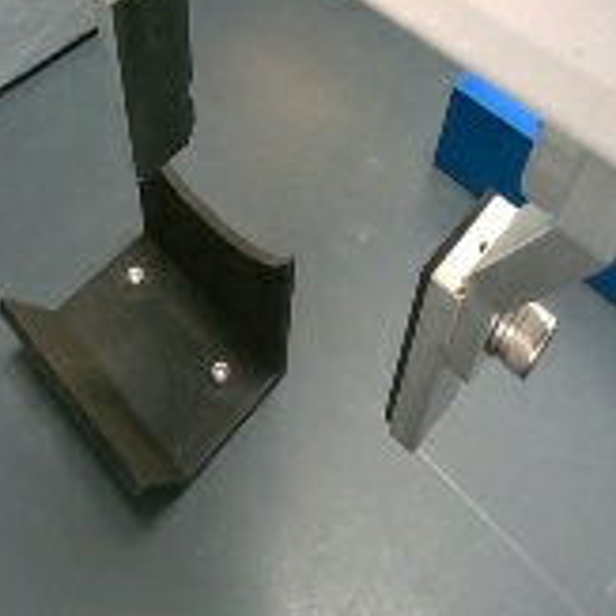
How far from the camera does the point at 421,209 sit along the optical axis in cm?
42.0

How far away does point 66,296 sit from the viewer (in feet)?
1.167

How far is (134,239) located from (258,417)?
0.405 ft

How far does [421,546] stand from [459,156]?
0.214 meters

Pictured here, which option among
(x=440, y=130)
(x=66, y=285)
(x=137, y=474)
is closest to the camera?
(x=137, y=474)

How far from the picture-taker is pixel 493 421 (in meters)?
0.343

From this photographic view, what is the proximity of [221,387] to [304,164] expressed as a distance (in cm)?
15.9

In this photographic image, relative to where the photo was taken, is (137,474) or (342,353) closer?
(137,474)

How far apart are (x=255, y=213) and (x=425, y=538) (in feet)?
0.640

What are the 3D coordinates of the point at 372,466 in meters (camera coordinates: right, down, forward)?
(0.034, 0.065, 0.321)

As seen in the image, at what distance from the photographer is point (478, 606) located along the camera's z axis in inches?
11.41

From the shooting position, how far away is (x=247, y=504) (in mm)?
303

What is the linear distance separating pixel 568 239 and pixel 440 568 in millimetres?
230

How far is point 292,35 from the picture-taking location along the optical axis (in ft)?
1.663

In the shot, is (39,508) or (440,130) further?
(440,130)

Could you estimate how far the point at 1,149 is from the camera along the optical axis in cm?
41.3

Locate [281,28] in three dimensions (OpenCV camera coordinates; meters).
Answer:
(-0.023, -0.176, 0.511)

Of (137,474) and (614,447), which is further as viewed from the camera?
(614,447)

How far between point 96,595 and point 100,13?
0.686 ft

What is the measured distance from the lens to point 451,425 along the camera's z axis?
0.338m

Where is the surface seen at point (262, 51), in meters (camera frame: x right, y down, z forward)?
(-0.038, -0.157, 0.494)

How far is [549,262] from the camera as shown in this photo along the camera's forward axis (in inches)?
3.90

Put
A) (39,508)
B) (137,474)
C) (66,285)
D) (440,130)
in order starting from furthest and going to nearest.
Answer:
(440,130) → (66,285) → (39,508) → (137,474)
